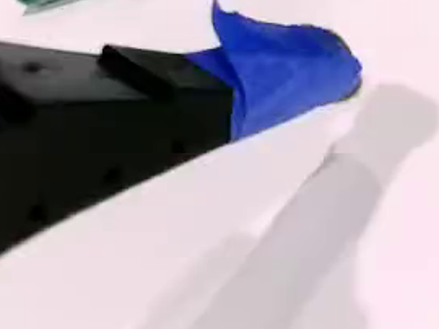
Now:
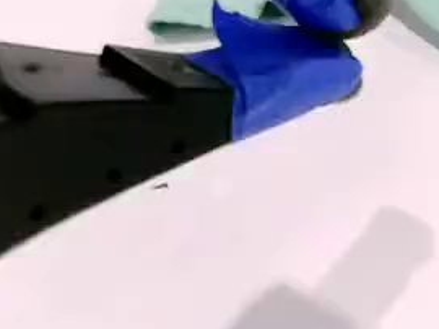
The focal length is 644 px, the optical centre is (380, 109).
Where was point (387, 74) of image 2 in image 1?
out of view
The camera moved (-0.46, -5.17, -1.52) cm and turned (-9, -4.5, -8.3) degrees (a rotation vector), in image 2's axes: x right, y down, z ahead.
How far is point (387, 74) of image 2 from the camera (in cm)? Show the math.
In image 1: out of view, so can't triangulate
Depth ≈ 17.5 cm
